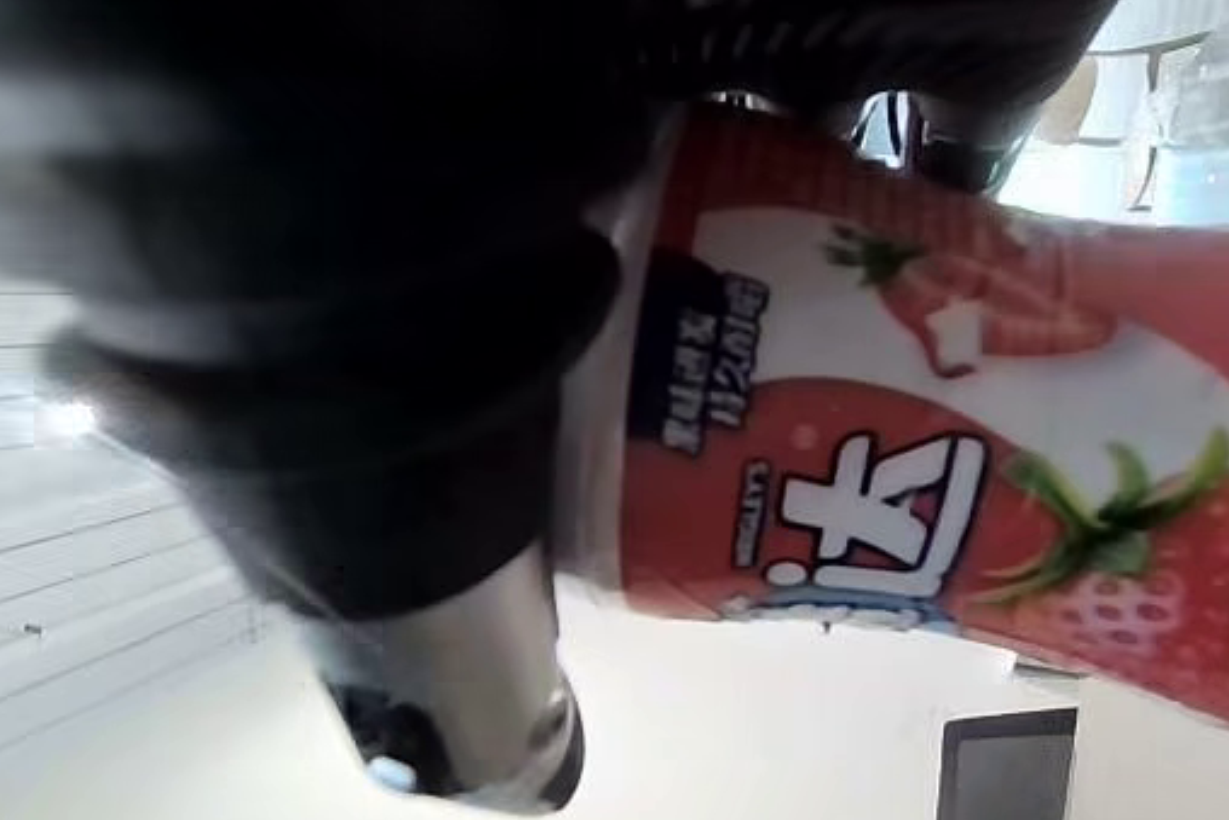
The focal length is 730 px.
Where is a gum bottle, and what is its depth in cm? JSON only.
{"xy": [1007, 460], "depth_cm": 7.8}
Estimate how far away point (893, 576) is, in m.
0.08
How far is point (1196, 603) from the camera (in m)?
0.08
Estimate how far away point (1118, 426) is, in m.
0.08
